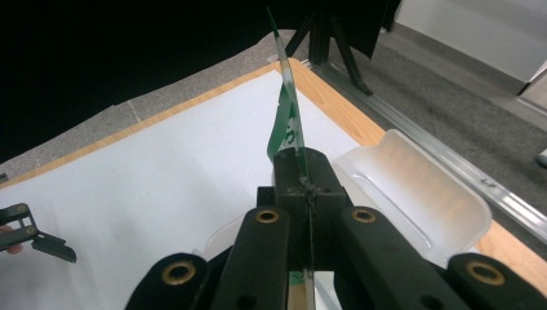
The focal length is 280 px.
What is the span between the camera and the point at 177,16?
1.101 meters

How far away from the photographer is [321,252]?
8.1cm

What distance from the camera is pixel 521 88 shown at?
134.6 centimetres

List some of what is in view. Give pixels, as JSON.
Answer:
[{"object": "clear plastic tray", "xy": [413, 194]}]

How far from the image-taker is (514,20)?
1243mm

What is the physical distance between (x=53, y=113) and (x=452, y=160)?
63.44 inches

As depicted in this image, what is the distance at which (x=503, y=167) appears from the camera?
114.7 centimetres

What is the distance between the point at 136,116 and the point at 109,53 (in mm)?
344

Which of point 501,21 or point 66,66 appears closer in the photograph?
point 66,66

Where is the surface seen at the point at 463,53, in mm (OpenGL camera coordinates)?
(1018, 539, -1485)

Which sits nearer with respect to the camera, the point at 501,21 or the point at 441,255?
the point at 441,255

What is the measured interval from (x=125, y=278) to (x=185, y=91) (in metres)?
1.220

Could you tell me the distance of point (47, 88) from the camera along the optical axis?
99.6 cm

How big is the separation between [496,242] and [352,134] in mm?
222

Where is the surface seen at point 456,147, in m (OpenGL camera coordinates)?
(0.798, 0.029, -1.214)

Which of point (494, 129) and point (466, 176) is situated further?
point (494, 129)

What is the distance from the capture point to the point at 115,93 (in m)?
1.176

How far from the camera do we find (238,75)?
146.7 centimetres
